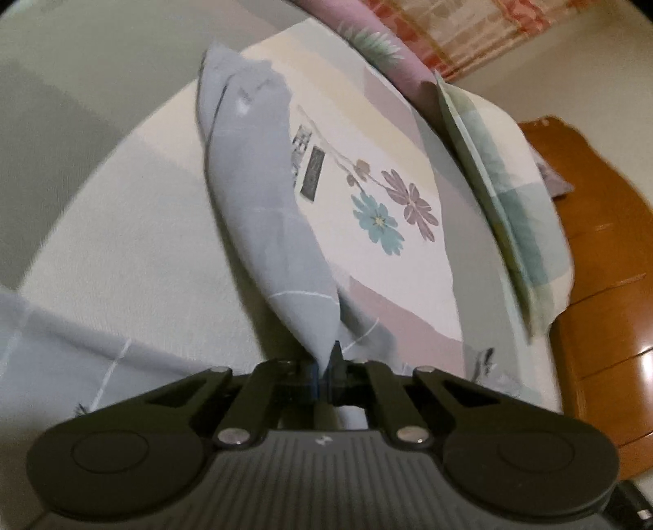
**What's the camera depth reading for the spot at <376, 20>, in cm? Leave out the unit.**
59

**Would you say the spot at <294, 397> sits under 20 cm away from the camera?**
Yes.

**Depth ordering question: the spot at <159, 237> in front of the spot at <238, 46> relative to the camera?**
Yes.

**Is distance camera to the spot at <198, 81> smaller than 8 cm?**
No.

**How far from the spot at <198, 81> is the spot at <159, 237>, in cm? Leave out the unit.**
15

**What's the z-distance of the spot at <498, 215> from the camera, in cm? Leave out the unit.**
63

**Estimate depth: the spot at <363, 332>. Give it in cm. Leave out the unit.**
19

